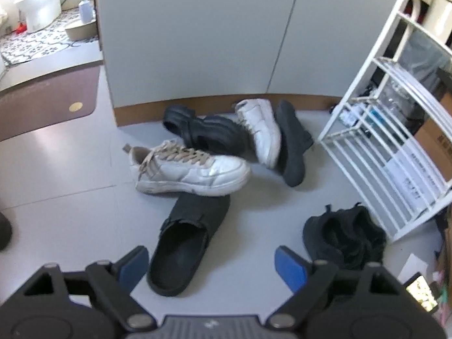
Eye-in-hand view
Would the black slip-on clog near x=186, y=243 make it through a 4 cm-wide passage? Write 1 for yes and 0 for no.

0

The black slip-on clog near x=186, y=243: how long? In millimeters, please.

Best guess, 236 mm.

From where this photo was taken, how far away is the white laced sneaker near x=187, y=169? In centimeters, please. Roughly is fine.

Maybe 51 cm.

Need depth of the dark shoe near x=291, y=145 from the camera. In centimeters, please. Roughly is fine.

Depth: 63 cm.

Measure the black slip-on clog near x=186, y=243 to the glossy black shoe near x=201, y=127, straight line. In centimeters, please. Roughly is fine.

Straight line: 31 cm.

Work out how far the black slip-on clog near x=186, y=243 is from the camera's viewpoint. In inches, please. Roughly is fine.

The depth is 20 in.

